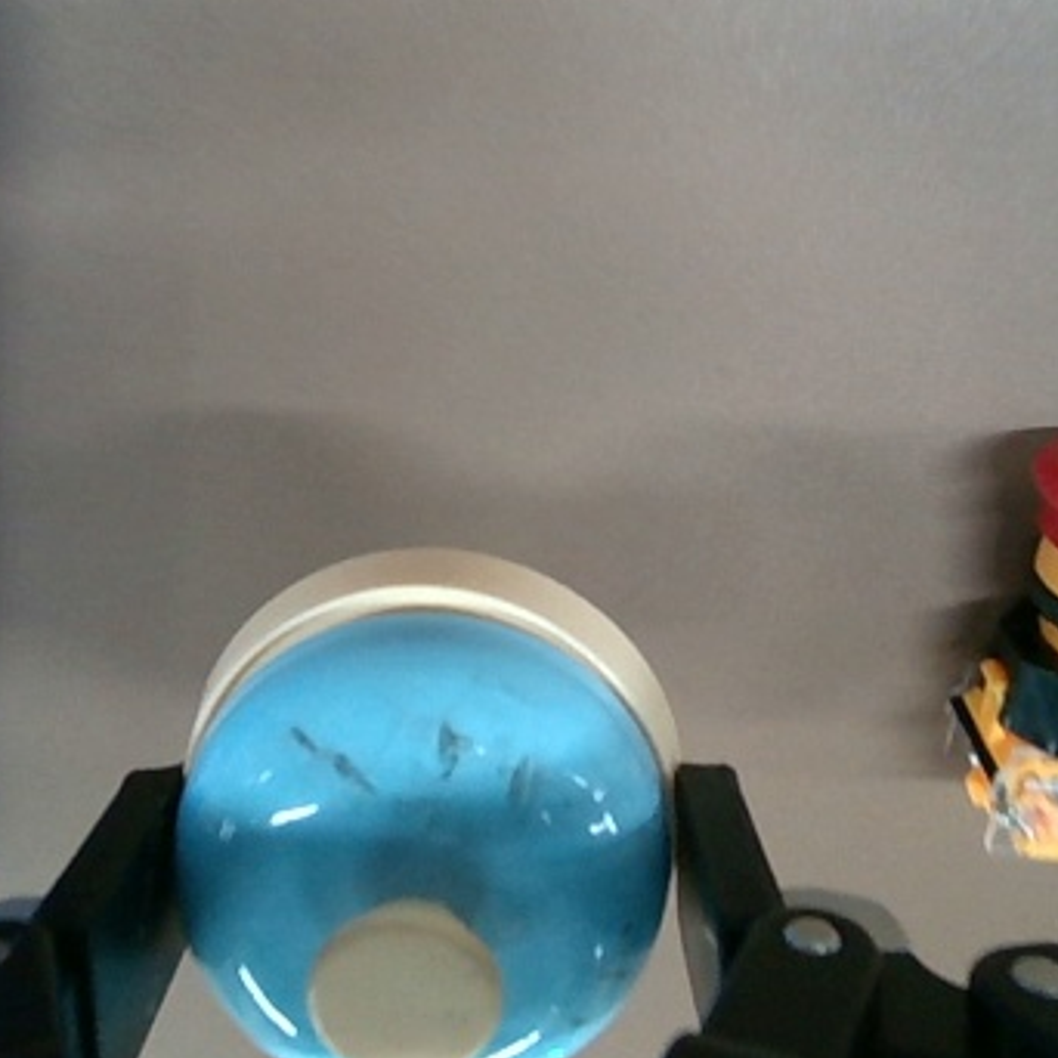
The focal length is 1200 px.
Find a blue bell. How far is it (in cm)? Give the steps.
Pixel: (428, 824)
Edges: (181, 813), (672, 839)
Size in pixels = √((672 − 181)² + (839 − 813)²) = 492 px
Actual size ≈ 5.6 cm
Depth = focal length × actual size ÷ size in pixels = 1200 × 5.6 ÷ 492 = 13.7 cm
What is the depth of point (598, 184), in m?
0.213
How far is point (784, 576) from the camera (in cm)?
23.8
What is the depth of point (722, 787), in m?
0.146
